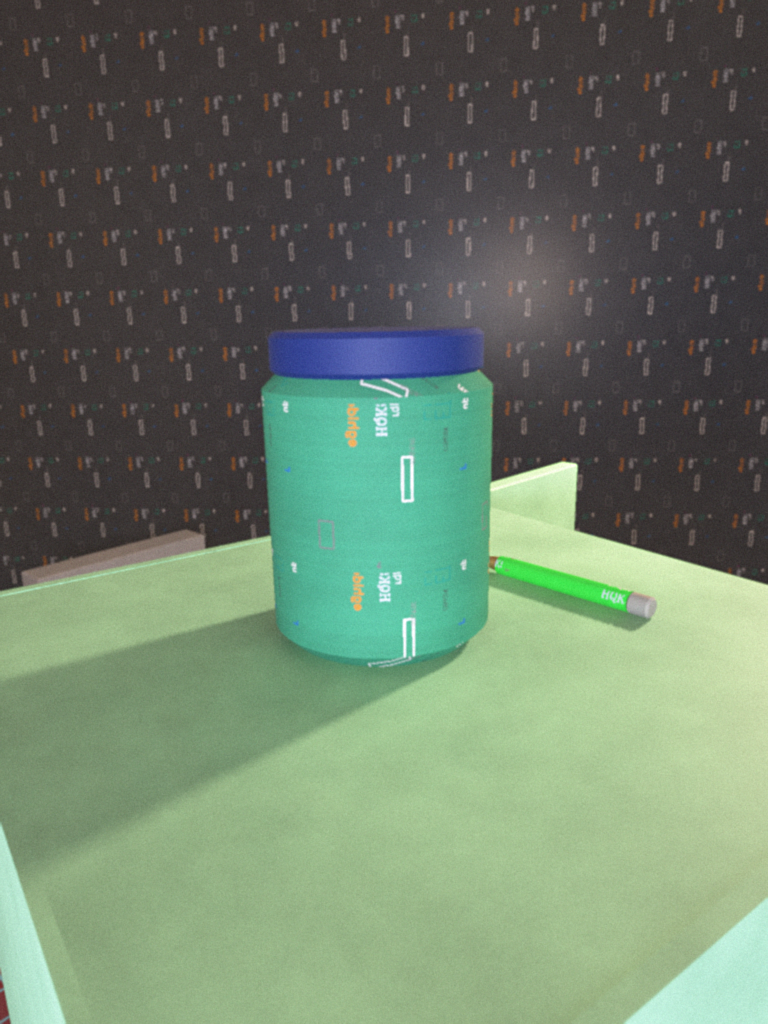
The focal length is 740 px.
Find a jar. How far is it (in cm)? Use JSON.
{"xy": [379, 490], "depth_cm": 23.9}
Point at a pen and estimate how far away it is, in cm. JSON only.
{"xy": [575, 586], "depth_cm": 31.6}
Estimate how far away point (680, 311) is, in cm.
248.0
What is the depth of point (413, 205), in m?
2.484
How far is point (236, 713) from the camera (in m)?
0.233
